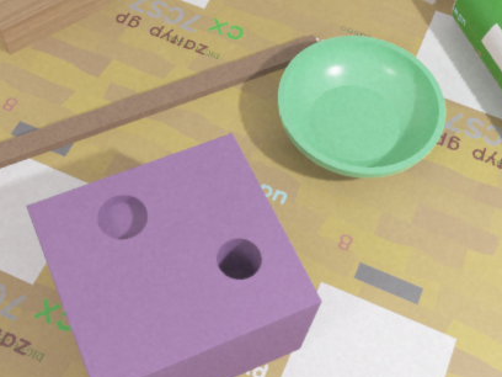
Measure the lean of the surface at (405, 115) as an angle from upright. about 60 deg
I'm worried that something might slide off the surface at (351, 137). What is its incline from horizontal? about 0 deg
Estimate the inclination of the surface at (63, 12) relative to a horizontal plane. about 90 deg
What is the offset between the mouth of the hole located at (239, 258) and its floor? about 0.04 m
